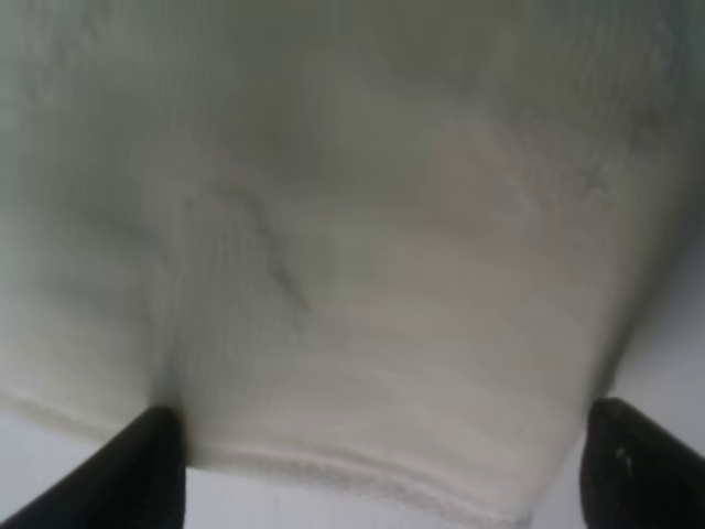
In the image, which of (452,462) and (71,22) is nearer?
(71,22)

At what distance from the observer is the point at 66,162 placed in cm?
10.7

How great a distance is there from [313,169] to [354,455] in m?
0.059

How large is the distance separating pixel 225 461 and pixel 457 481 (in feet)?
0.152

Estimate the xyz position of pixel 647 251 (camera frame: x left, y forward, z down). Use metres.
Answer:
(-0.050, 0.114, -0.002)

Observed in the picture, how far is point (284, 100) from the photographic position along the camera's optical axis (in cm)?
10.3

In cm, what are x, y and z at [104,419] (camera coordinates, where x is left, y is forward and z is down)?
(4.7, 12.8, 3.0)

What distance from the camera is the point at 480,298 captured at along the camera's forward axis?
0.385 ft

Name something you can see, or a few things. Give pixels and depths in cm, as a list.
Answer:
- towel (353, 244): 11.3 cm

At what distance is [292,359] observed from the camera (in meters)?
0.123

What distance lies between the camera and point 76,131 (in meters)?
0.104

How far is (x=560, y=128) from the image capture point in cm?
10.5

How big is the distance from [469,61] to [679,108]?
0.109 feet

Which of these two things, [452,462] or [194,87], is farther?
[452,462]

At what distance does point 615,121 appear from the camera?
0.104m

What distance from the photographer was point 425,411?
0.127 meters

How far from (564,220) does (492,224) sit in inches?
0.46
